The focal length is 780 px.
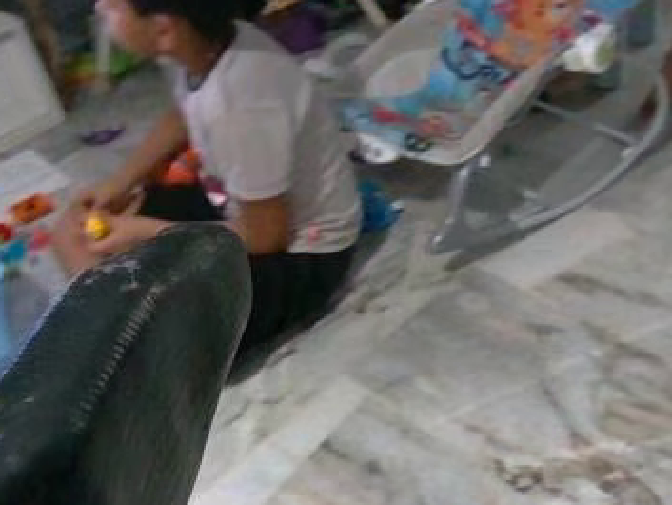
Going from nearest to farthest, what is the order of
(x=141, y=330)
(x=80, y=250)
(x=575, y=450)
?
1. (x=141, y=330)
2. (x=575, y=450)
3. (x=80, y=250)

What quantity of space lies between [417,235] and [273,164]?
397mm

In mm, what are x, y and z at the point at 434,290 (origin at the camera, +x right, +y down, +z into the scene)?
(166, 64, 1298)

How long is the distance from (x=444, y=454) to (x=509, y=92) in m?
0.606

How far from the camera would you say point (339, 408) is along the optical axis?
1.150 metres

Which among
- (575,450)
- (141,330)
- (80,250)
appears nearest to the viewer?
(141,330)

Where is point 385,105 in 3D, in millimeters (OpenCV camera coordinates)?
(89, -267, 1403)

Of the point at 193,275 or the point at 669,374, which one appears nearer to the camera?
the point at 193,275

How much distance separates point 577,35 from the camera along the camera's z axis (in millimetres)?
1327

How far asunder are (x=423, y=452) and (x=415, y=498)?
0.228 ft

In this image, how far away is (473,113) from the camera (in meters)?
1.391

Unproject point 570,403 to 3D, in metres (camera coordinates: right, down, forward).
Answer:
(0.331, 0.214, 1.076)

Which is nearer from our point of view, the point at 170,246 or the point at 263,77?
the point at 170,246

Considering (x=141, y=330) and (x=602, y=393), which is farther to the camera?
(x=602, y=393)

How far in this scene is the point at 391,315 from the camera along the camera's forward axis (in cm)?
127.4

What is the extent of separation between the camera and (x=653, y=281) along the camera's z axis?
1227mm

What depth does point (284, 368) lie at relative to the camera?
1.231 m

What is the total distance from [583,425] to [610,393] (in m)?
0.070

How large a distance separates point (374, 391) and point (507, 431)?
0.210m

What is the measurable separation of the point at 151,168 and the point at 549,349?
763 millimetres

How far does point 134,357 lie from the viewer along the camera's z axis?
0.234 feet

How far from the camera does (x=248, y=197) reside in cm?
112.6

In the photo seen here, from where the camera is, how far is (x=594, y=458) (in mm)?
1004
